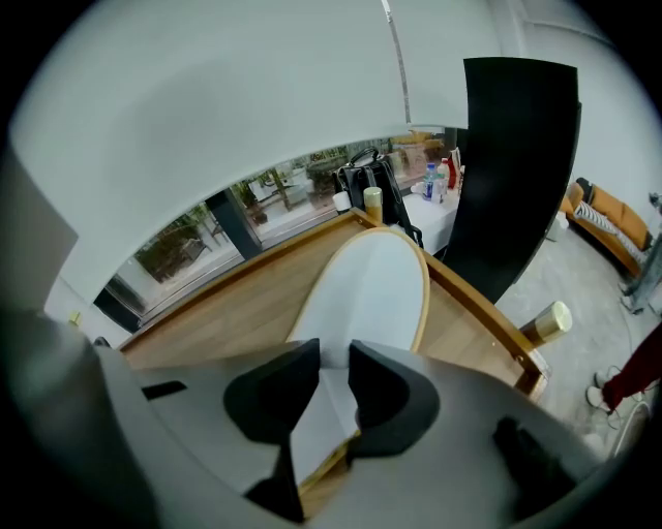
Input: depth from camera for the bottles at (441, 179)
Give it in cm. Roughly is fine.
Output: 68 cm, roughly.
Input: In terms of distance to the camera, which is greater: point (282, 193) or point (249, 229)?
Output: Point (282, 193), I'd say.
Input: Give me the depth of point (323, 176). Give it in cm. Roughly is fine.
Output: The camera is 83 cm from point (323, 176).
